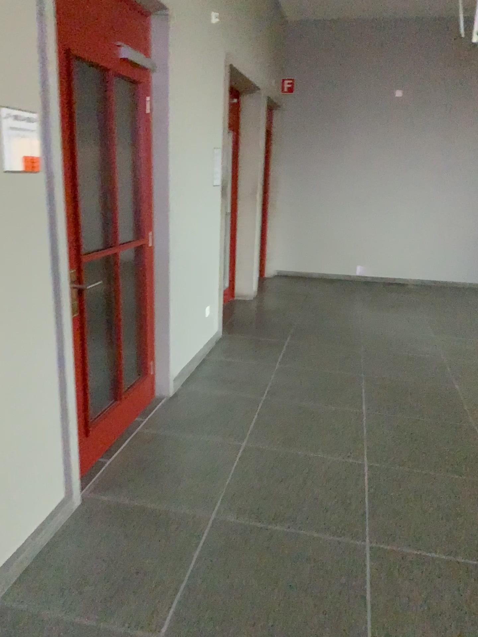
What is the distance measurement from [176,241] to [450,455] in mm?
2203

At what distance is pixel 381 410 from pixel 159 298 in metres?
1.66

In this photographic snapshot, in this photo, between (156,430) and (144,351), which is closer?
(156,430)

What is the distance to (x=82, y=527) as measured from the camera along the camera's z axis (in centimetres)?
229

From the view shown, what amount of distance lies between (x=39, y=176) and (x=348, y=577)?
1.95m

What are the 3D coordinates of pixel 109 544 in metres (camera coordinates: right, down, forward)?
(-0.53, 0.97, 2.19)

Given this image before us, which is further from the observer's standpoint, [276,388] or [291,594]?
[276,388]

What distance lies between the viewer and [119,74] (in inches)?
106

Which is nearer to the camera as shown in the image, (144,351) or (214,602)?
(214,602)

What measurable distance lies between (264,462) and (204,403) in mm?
833

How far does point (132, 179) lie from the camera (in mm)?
3113

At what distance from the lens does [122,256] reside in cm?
309

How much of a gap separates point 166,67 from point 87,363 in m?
1.83

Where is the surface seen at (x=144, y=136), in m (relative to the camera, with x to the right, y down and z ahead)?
(-0.55, -1.03, 3.10)

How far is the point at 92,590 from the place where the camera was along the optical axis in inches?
77.0

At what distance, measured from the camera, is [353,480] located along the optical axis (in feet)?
8.95

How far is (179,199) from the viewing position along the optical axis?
3.69 meters

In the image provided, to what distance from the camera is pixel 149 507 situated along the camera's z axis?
2.44 meters

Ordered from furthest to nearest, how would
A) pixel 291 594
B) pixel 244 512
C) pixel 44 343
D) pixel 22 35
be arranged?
1. pixel 244 512
2. pixel 44 343
3. pixel 291 594
4. pixel 22 35

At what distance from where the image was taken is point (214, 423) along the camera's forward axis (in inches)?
130

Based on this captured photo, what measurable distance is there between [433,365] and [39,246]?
3480 mm

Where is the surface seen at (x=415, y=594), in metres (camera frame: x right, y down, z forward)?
(0.67, 1.08, 2.00)

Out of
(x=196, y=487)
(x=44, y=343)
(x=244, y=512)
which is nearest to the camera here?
(x=44, y=343)
